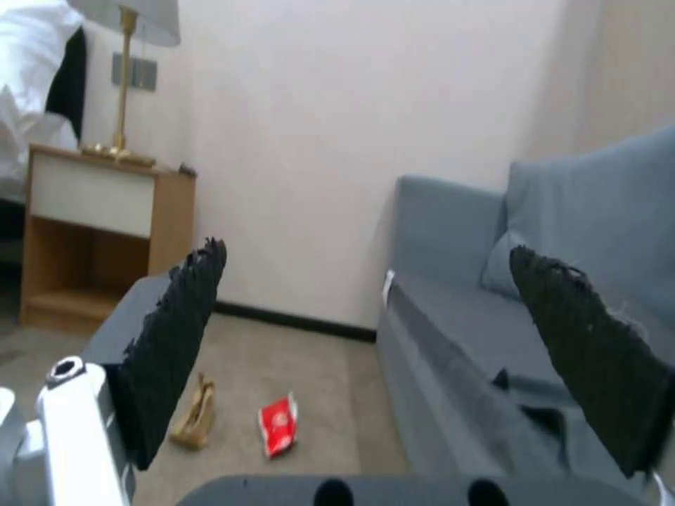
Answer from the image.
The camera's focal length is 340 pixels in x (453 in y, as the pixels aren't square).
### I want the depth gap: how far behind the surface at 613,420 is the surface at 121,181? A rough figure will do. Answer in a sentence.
The surface at 121,181 is farther from the camera than the surface at 613,420 by 962 mm.

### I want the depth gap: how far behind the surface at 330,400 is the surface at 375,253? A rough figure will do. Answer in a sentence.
The surface at 375,253 is farther from the camera than the surface at 330,400 by 446 mm.

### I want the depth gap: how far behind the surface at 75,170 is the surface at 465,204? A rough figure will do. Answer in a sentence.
The surface at 465,204 is farther from the camera than the surface at 75,170 by 292 mm.

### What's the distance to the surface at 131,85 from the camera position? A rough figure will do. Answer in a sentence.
The camera sees the surface at 131,85 at a depth of 1398 mm.

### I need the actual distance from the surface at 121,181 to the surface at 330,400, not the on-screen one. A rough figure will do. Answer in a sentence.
Going straight from the surface at 121,181 to the surface at 330,400 covers 820 mm.

